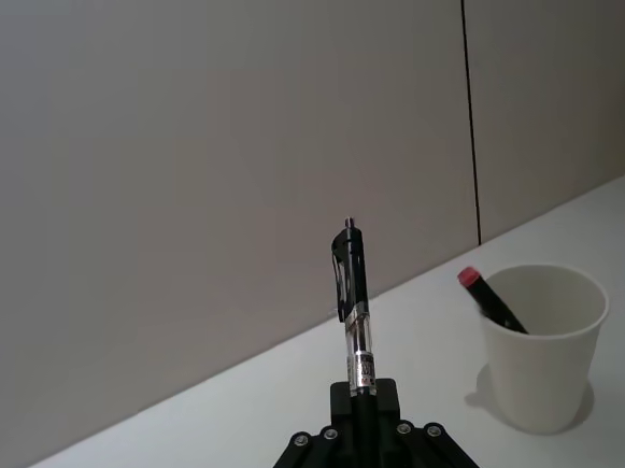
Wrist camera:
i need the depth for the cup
0.279 m
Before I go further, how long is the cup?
0.130 m
